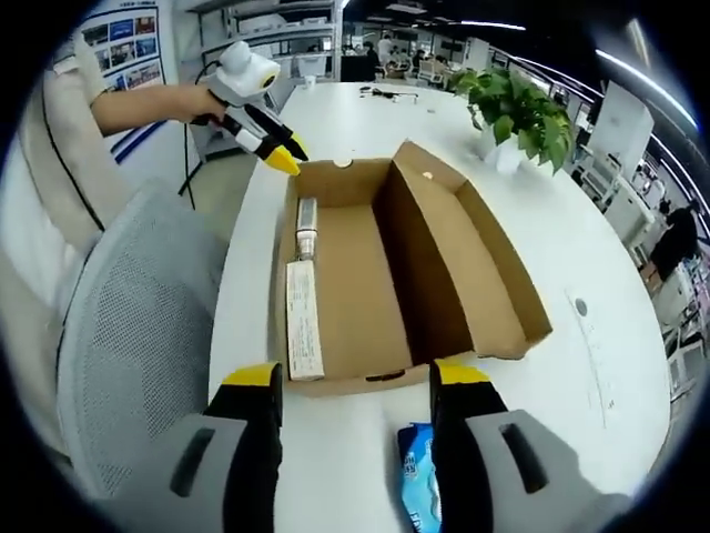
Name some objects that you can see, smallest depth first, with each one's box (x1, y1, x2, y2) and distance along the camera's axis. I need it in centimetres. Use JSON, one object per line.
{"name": "white rectangular box", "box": [286, 261, 324, 381], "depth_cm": 17.5}
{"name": "open cardboard box", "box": [275, 142, 551, 395], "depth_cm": 27.3}

